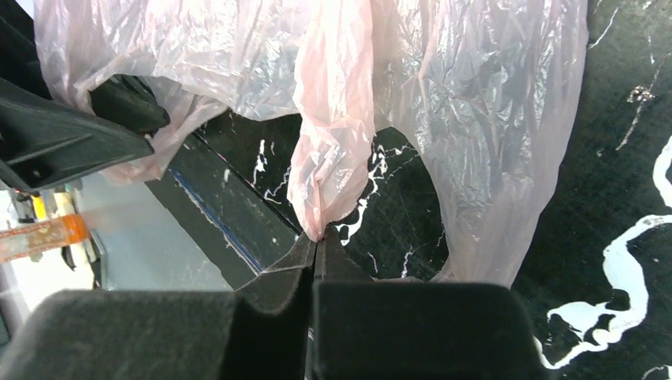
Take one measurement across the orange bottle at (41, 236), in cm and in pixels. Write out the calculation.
Actual size ≈ 5.6 cm
Endpoints: (38, 223), (45, 249)
Apparent size = √((45 − 38)² + (249 − 223)²) = 27 px
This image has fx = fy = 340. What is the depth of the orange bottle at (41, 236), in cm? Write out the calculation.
Distance = focal length × actual size / apparent size = 340 × 5.6 / 27 = 70.5 cm
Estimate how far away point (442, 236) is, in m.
0.180
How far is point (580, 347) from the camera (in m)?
0.148
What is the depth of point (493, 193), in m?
0.155
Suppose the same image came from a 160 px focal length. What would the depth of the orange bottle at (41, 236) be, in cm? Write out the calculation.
Distance = focal length × actual size / apparent size = 160 × 5.6 / 27 = 33.2 cm
